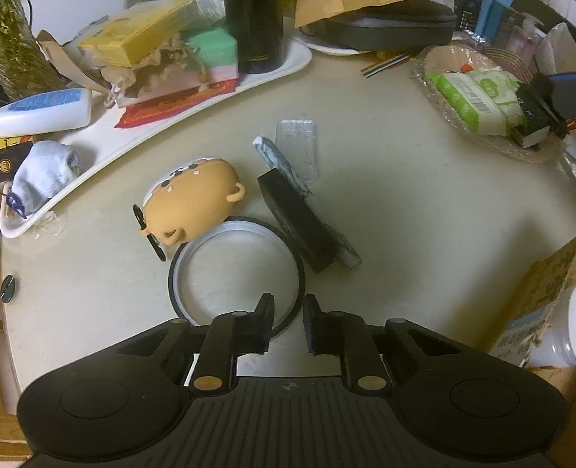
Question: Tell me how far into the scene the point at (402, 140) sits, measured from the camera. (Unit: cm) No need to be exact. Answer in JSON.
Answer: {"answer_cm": 24}

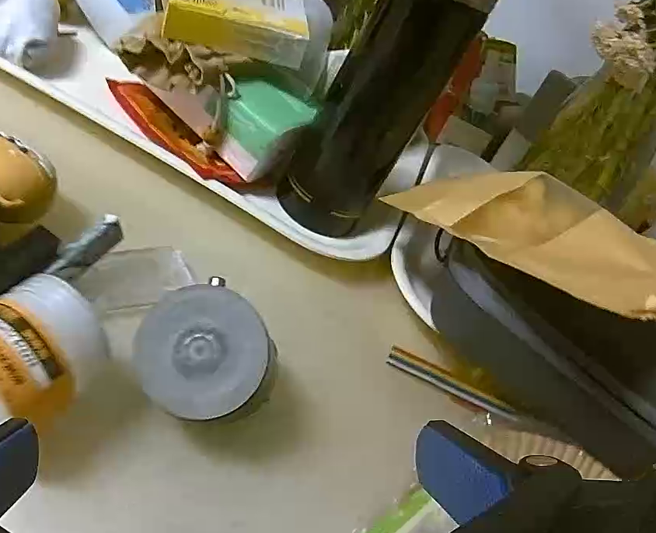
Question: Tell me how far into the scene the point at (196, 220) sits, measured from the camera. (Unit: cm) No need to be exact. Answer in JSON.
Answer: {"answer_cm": 37}

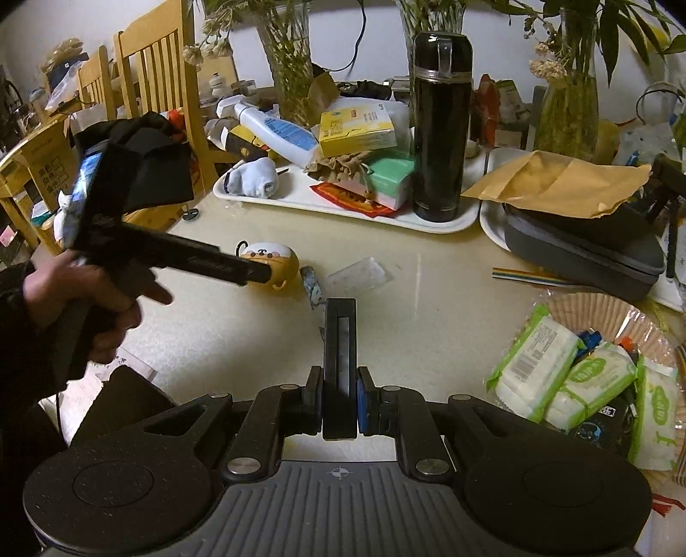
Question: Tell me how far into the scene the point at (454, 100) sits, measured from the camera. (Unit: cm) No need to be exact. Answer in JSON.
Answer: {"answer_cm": 27}

